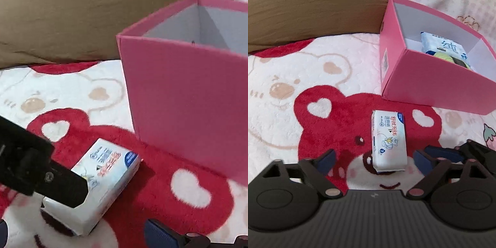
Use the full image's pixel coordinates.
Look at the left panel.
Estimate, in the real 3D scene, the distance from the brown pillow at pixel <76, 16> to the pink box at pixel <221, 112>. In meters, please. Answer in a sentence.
The pink box at pixel <221, 112> lies at a distance from the brown pillow at pixel <76, 16> of about 0.319 meters.

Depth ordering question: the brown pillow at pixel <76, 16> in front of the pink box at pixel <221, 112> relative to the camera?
No.

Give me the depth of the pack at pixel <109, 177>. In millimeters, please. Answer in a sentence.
The pack at pixel <109, 177> sits 179 millimeters from the camera.

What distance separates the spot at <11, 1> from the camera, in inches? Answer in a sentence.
Along the camera's viewing axis, the spot at <11, 1> is 18.0 inches out.

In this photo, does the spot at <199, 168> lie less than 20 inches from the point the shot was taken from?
Yes.

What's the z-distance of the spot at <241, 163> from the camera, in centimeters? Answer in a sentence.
The spot at <241, 163> lies at roughly 17.4 centimeters from the camera.

